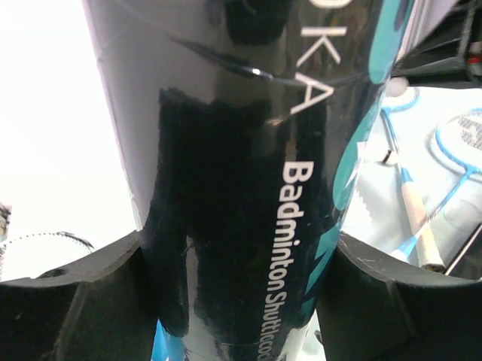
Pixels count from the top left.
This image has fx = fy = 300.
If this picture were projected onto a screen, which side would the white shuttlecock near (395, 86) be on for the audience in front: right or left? right
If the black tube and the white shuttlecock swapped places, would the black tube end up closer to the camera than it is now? no
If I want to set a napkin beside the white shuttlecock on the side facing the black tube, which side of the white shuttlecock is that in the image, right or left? left
